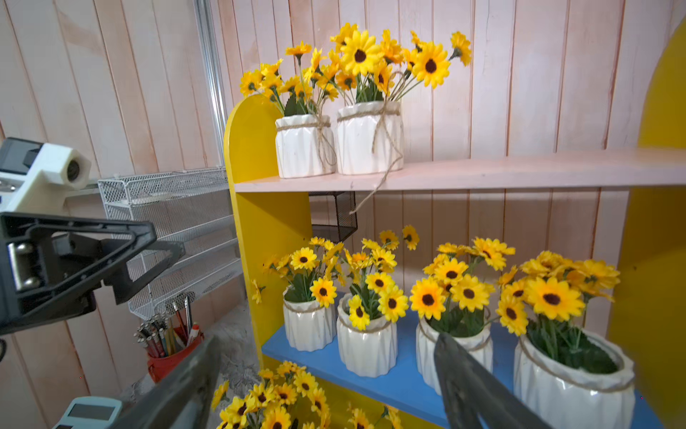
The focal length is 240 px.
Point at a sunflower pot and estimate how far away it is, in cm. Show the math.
Position in the image: (368, 349)
Endpoints: (337, 335), (396, 335)
Apparent size = 396 - 337 = 59 px
Actual size ≈ 8.6 cm
Depth = focal length * actual size / apparent size = 240 * 8.6 / 59 = 35.0 cm
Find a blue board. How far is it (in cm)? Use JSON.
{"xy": [401, 389], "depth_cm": 32.7}
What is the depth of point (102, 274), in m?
0.17
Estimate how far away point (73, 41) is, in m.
0.50
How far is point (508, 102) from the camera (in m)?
0.48
